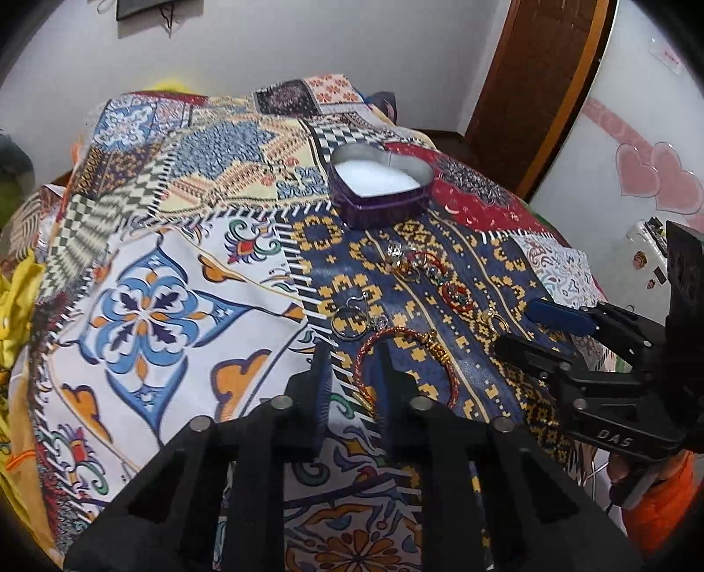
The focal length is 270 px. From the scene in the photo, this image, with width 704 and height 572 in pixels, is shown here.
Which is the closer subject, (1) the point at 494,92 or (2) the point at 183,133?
(2) the point at 183,133

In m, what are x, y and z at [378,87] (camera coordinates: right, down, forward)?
(0.156, -1.190, 1.322)

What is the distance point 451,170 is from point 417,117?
5.674ft

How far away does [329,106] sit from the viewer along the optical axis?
1.849ft

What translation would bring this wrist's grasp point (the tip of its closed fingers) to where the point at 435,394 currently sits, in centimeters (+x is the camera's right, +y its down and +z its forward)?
(4.6, 2.6, 0.4)

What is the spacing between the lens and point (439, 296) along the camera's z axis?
180 mm

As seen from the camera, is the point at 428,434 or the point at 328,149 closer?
the point at 428,434

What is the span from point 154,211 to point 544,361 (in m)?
0.299

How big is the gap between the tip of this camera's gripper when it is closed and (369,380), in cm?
2.1

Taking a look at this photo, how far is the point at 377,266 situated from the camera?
19.2 centimetres

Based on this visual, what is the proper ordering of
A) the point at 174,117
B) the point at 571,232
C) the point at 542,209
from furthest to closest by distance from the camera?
the point at 542,209 → the point at 571,232 → the point at 174,117

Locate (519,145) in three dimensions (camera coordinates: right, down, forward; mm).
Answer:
(1145, -948, 1417)

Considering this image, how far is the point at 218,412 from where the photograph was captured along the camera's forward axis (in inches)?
3.67

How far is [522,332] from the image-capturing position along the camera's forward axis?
169 mm

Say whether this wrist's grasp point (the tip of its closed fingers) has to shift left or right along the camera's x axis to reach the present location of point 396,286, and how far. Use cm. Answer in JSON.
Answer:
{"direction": "right", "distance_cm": 3.0}

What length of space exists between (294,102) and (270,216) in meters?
0.523

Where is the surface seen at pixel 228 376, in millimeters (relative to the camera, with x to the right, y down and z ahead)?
(-54, 41, 105)

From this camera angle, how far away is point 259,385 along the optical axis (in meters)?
0.106

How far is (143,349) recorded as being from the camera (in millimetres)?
97

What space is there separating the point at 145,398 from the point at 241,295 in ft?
0.276

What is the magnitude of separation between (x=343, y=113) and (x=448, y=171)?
0.406 metres

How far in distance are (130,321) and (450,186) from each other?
1.026ft

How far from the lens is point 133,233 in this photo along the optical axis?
5.90 inches

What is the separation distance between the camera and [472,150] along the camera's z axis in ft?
6.012

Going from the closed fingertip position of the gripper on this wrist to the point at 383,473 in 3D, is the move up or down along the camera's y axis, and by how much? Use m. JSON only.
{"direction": "down", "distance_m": 0.044}

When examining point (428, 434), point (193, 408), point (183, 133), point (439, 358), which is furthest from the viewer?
point (183, 133)

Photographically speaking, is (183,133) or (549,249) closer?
(549,249)
